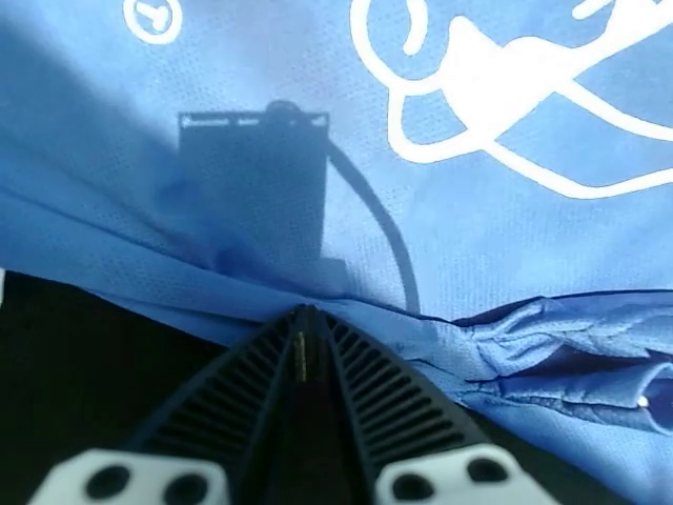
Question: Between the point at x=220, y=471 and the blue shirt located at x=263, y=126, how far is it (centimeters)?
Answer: 8.6

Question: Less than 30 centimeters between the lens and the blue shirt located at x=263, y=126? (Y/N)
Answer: Y

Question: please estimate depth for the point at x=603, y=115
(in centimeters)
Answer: 12.8

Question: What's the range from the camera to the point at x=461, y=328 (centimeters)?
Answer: 14.9

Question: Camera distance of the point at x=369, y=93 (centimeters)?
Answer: 12.6

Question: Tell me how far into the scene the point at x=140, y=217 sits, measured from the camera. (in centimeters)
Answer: 13.3

